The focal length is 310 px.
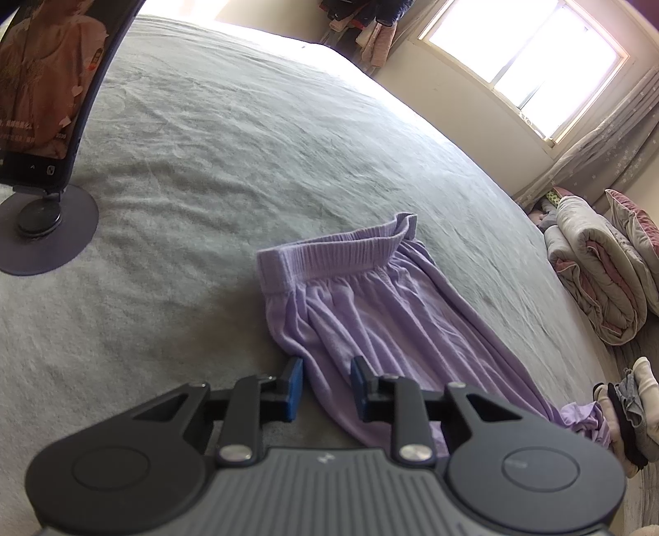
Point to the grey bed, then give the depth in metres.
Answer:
(247, 144), 0.273 metres

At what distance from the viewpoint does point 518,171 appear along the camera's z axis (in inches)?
77.15

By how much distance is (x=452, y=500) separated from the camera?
0.04 m

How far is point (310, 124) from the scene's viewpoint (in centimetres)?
40.0

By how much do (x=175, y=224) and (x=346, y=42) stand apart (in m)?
2.57

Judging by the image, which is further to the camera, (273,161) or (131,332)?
(273,161)

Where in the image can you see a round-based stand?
(40, 242)

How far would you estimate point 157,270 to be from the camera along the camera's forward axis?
0.15 meters

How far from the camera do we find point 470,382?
0.23 m

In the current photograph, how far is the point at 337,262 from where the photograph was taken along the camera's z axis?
0.20 m

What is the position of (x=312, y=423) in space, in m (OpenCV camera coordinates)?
(-0.006, 0.067, 0.145)

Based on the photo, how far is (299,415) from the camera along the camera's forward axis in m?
0.14

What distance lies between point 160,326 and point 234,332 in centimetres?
3.9

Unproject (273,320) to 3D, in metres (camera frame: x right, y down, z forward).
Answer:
(-0.027, 0.016, 0.161)

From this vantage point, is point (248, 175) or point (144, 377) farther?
point (248, 175)

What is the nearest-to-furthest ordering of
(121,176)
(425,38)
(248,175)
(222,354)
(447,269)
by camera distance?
(222,354), (121,176), (248,175), (447,269), (425,38)

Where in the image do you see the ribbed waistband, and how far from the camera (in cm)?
[330, 256], 19.8 cm

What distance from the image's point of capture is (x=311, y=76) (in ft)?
2.20

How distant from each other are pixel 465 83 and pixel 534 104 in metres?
0.63

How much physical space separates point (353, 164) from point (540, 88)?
258.8 centimetres
